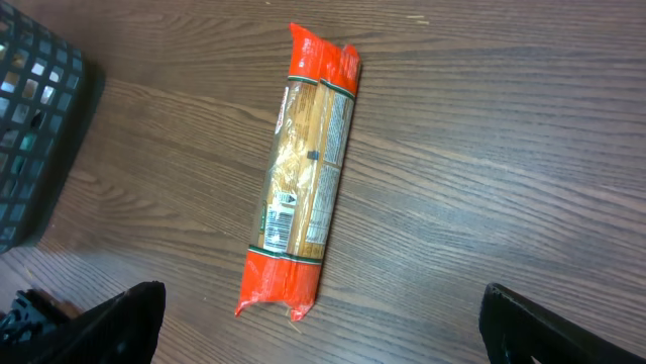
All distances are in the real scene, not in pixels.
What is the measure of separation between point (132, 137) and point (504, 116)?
507 mm

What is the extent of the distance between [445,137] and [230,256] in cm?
28.2

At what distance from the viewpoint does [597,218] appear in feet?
0.897

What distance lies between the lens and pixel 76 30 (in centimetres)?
62.3

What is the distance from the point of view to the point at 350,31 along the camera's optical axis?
0.396 metres

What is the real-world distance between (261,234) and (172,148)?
236 millimetres

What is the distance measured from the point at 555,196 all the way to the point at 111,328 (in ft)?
1.096

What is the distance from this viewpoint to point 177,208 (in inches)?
17.57

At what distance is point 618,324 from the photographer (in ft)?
0.841

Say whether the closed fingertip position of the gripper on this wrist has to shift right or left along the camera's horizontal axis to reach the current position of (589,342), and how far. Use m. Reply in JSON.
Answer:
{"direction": "right", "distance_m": 0.051}

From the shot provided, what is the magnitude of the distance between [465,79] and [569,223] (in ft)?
0.542

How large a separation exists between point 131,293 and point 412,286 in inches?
11.12

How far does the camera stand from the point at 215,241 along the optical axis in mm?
413

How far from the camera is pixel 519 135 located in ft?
1.007

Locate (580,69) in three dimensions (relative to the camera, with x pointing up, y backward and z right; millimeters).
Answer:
(102, -298, 240)

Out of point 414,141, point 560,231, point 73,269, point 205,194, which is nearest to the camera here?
point 560,231

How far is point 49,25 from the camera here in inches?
26.05

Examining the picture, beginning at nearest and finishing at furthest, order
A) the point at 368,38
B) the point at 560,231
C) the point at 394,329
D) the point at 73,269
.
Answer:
the point at 560,231 < the point at 394,329 < the point at 368,38 < the point at 73,269

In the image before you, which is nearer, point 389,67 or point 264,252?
point 264,252

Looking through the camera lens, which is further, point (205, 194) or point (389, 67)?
point (205, 194)

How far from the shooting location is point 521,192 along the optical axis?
0.976ft

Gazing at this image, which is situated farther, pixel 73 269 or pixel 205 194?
pixel 73 269

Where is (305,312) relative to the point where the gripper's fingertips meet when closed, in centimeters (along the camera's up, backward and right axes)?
(-10.6, -25.4, -1.5)

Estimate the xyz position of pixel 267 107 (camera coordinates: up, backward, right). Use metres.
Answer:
(0.093, -0.421, -0.067)

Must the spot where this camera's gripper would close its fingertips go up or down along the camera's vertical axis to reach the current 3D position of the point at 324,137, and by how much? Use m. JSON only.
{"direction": "up", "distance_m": 0.080}

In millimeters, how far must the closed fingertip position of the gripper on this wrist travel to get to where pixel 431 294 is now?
251

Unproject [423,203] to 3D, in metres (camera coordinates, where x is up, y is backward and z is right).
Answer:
(-0.023, -0.328, 0.104)
